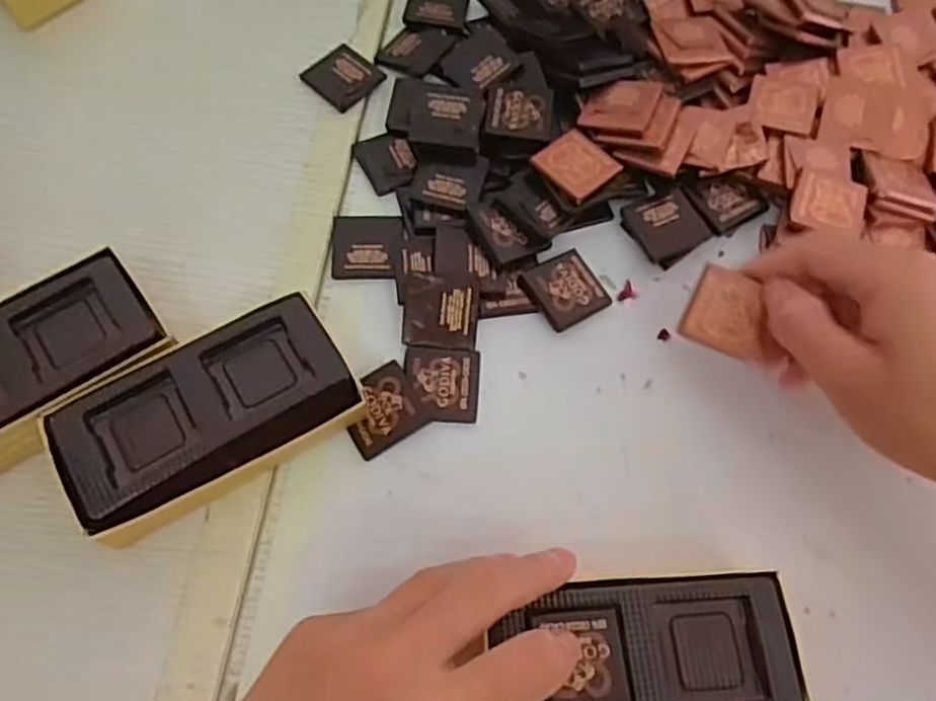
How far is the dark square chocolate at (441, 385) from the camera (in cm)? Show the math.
Opposite edges: (441, 349), (441, 422)
Actual span: about 3.3 cm
Span in the image = 422 - 349 = 73 px
Focal length: about 740 px
Distance from the camera = focal length * actual span / span in the image = 740 * 3.3 / 73 = 33.5 cm
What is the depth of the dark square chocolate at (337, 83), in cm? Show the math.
Opposite edges: (321, 97), (362, 56)
Actual span: about 3.1 cm
Span in the image = sqrt((362 - 321)^2 + (97 - 56)^2) = 58 px
Distance from the camera = focal length * actual span / span in the image = 740 * 3.1 / 58 = 39.6 cm
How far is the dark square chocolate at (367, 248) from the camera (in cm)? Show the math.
Opposite edges: (330, 239), (403, 239)
Actual span: about 3.5 cm
Span in the image = 403 - 330 = 73 px
Distance from the camera = focal length * actual span / span in the image = 740 * 3.5 / 73 = 35.5 cm
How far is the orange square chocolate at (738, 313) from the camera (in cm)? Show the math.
Opposite edges: (683, 312), (786, 355)
Actual span: about 4.9 cm
Span in the image = sqrt((786 - 683)^2 + (355 - 312)^2) = 112 px
Distance from the camera = focal length * actual span / span in the image = 740 * 4.9 / 112 = 32.4 cm
